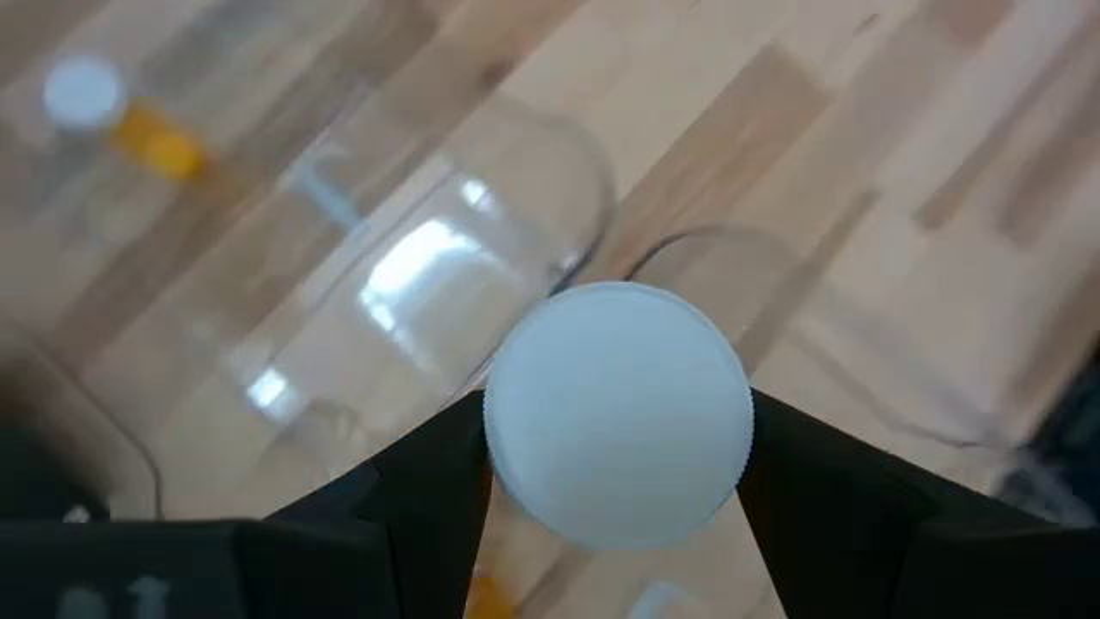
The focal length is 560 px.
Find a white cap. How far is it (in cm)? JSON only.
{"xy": [621, 396], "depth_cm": 8.7}
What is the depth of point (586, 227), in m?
0.28
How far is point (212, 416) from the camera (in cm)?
25.7
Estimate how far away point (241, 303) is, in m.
0.26
